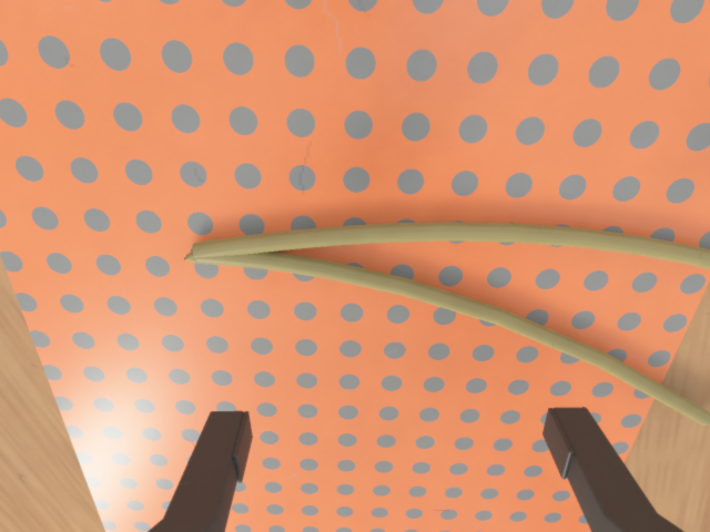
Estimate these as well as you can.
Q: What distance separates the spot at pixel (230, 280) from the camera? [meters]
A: 0.153
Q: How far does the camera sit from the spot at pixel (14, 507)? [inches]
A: 8.4
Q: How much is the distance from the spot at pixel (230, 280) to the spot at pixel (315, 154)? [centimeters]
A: 5.0
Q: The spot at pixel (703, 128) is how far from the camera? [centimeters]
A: 12.8
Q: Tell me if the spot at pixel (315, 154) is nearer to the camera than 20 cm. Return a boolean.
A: True
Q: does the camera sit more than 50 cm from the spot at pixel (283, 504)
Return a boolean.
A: False
